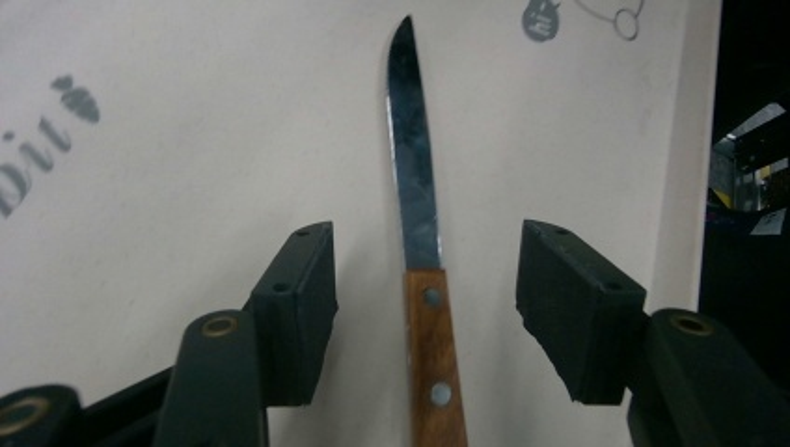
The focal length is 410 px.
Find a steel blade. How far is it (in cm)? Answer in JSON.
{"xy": [410, 142], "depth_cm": 15.0}
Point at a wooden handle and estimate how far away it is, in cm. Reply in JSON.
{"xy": [436, 405], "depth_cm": 9.3}
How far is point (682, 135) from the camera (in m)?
0.183
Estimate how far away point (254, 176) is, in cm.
13.6
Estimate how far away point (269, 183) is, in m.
0.136
